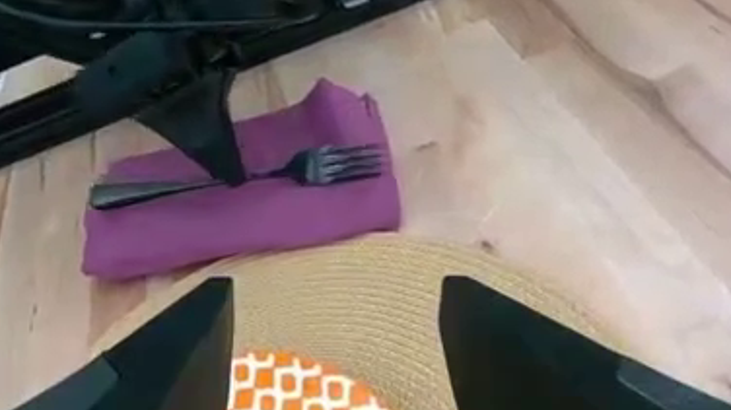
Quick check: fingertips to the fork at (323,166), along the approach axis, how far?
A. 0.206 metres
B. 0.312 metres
B.
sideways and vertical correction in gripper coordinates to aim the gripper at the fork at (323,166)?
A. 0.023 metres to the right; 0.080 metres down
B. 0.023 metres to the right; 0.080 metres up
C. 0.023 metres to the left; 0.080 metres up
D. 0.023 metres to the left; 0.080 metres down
A.
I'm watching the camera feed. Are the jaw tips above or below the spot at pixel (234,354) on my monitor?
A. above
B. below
A.
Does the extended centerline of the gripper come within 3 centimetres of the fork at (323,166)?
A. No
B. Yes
A.
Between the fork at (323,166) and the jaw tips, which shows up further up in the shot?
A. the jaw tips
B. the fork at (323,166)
B.
